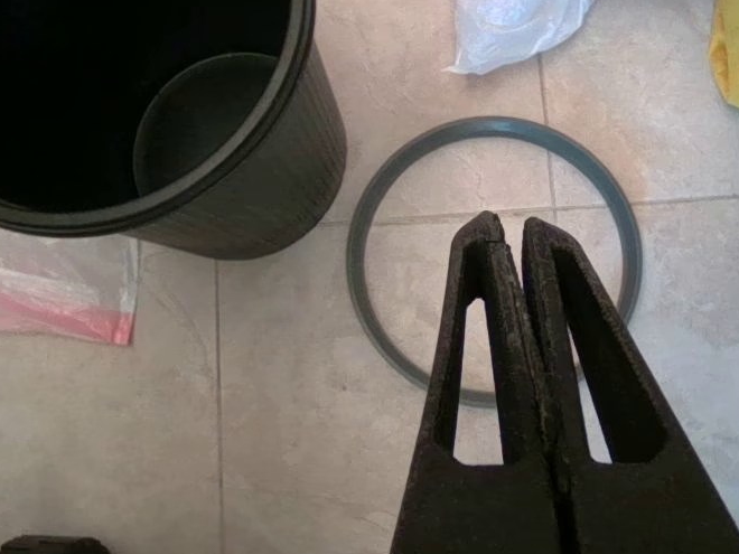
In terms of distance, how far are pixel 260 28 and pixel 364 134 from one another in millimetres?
127

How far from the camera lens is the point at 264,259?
2.179ft

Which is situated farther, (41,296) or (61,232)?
(41,296)

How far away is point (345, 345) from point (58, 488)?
0.28 metres

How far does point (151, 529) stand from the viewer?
64.6 cm

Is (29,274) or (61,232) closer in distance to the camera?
(61,232)

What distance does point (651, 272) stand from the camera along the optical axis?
1.976 ft

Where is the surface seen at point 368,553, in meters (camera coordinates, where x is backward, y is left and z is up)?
(-0.614, -0.002, -0.236)

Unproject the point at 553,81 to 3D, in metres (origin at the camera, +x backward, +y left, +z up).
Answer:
(-0.634, -0.170, 0.180)

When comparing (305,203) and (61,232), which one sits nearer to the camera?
(61,232)

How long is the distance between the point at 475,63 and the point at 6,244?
1.388ft

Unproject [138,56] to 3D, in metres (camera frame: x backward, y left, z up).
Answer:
(-0.636, 0.194, 0.189)

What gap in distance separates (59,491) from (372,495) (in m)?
0.27

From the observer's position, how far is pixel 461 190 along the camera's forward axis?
0.64m

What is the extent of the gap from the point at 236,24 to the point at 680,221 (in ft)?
1.39

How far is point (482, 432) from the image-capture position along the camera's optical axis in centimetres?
60.8

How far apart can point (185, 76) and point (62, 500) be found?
0.39 meters

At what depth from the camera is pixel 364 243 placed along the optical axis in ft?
2.13

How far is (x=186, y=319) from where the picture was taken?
66.4 centimetres

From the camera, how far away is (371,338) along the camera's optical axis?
0.63m

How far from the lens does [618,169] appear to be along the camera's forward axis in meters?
0.62
